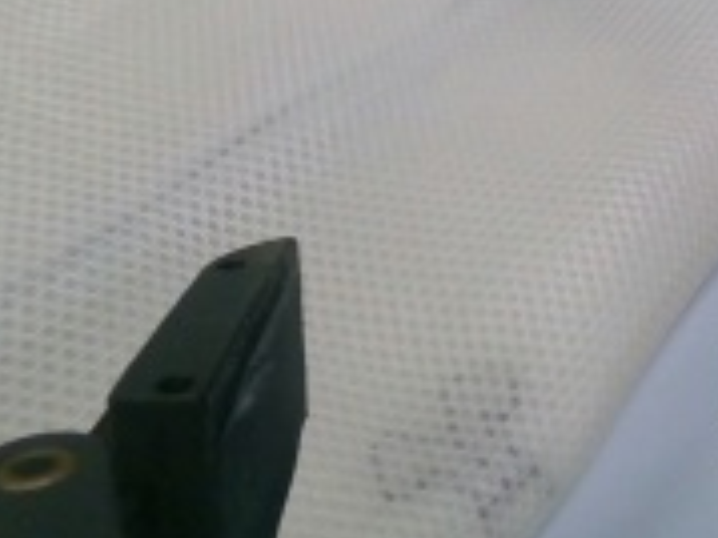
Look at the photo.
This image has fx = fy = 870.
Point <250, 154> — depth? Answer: That's 23.5 centimeters.
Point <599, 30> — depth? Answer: That's 28.7 centimeters.
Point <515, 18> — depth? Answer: That's 28.1 centimeters.
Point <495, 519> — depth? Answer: That's 20.7 centimeters.
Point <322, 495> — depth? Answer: That's 19.9 centimeters.
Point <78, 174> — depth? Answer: That's 22.1 centimeters.
